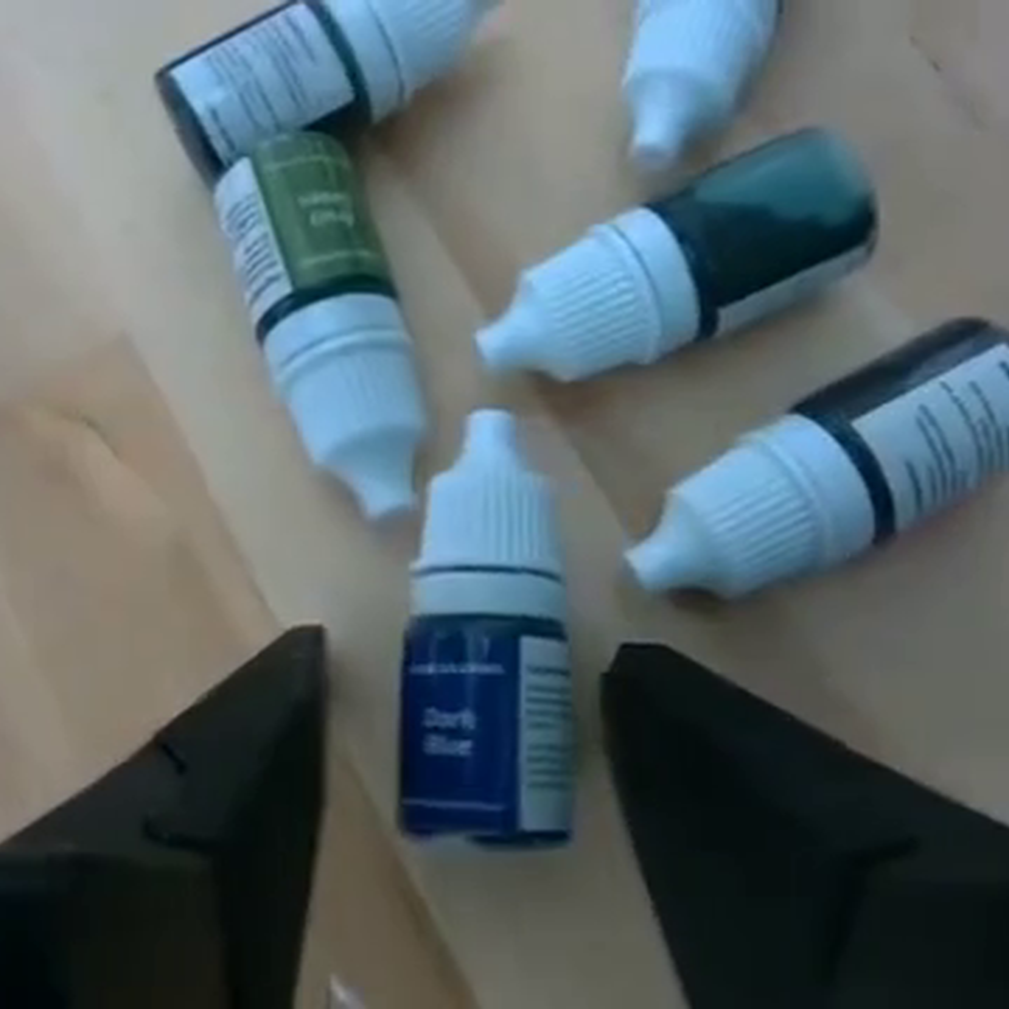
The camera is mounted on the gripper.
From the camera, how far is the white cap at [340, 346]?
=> 104 millimeters
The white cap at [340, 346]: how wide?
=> 15 millimeters
